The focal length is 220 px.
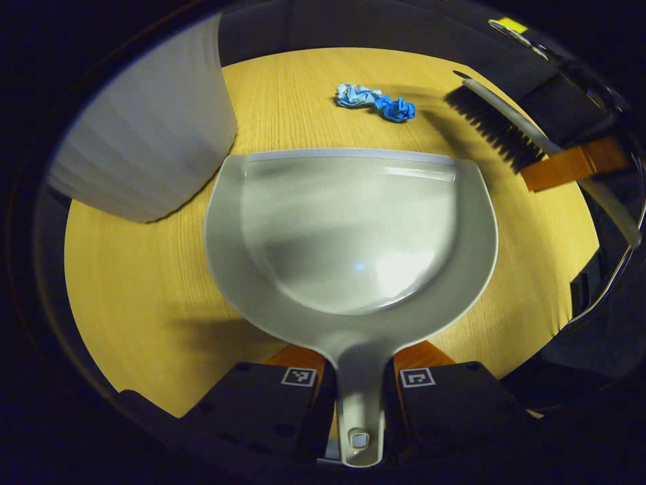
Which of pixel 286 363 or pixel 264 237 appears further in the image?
pixel 264 237

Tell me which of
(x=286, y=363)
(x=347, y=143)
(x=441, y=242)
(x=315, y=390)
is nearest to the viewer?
(x=315, y=390)

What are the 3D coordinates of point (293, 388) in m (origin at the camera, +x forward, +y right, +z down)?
(0.064, -0.014, 0.062)

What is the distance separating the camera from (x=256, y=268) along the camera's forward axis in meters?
0.158

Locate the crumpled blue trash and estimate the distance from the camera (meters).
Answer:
(383, 103), 0.204 meters

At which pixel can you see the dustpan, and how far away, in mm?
[351, 236], 162 mm

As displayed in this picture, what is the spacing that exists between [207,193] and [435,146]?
0.265 meters

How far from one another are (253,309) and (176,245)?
5.44 inches

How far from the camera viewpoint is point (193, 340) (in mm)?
169

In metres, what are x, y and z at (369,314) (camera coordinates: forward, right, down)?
(0.139, 0.031, 0.057)

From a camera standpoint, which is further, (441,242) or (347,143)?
(347,143)

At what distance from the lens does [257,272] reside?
0.514 feet

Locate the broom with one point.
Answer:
(507, 127)

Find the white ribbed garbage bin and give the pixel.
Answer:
[150,135]

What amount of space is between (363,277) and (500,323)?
0.180 m

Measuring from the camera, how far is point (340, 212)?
16.5 centimetres

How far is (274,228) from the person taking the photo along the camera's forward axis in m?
0.167

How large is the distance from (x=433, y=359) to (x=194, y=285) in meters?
0.208

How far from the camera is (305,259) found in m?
0.162

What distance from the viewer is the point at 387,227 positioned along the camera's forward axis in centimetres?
15.9

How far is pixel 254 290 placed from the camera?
13.9 centimetres
